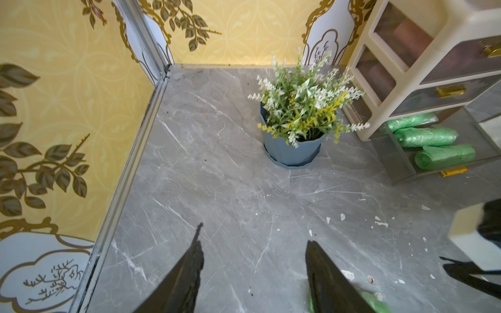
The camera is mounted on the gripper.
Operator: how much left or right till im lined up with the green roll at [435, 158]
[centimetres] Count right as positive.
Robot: 36.1
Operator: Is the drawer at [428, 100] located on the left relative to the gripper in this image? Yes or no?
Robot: No.
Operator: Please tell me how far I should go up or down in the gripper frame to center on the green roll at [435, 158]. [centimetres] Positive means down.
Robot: 7.8
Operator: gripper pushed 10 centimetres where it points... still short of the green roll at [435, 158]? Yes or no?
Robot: Yes.
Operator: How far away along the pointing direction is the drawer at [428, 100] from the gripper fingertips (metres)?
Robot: 0.268
